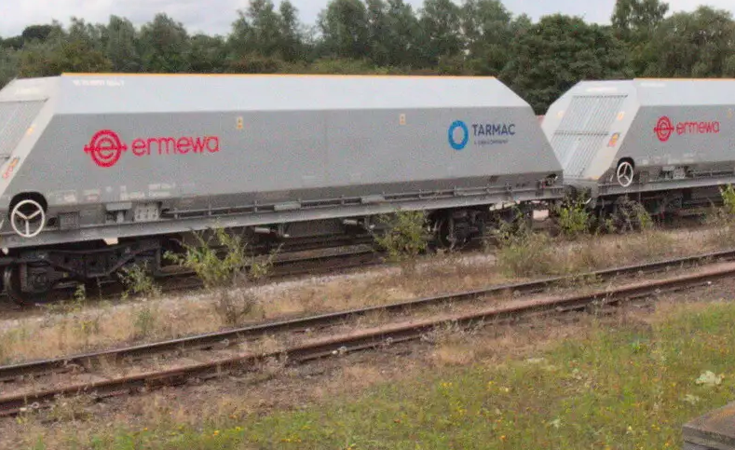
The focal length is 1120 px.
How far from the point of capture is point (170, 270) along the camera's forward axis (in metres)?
17.7

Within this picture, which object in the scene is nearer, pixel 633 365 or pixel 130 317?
pixel 633 365

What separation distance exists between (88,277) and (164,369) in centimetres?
559

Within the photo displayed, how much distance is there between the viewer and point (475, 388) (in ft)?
33.1

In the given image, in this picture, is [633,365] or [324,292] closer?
[633,365]

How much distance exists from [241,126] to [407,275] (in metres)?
3.44

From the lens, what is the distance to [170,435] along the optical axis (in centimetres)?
886

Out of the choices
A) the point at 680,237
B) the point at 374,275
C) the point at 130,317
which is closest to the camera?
the point at 130,317

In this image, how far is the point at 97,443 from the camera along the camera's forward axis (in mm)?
8587

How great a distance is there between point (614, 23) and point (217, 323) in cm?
6603

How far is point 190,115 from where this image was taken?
16.8m

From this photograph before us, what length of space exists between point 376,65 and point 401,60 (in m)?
3.24

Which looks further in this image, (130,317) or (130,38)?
(130,38)

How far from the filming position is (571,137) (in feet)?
77.1

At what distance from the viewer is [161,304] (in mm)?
14990

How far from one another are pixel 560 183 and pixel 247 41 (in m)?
57.3

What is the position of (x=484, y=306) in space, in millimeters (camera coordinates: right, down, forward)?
(1512, 1048, 14471)

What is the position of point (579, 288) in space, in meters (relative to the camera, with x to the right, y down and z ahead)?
(2.94, 0.88, 15.60)

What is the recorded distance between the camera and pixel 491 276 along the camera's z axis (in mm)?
17041

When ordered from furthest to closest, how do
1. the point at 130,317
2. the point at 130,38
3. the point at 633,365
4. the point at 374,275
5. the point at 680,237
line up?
the point at 130,38 → the point at 680,237 → the point at 374,275 → the point at 130,317 → the point at 633,365

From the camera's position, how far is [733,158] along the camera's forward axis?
24.5 m

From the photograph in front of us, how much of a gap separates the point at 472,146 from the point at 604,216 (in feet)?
13.2

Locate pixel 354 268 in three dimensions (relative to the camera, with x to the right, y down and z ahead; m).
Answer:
(-0.22, 0.73, 18.67)
